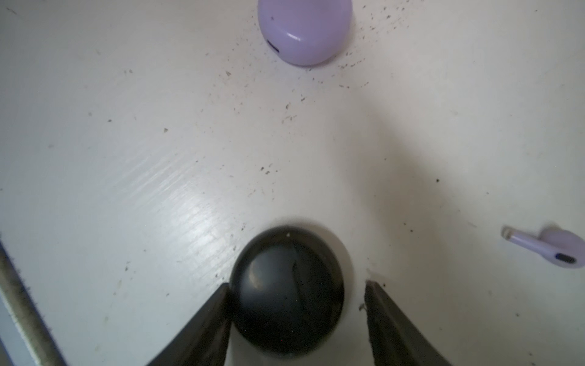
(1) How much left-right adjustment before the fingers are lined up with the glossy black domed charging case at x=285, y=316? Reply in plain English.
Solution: 0.5 cm left to line up with the glossy black domed charging case at x=285, y=316.
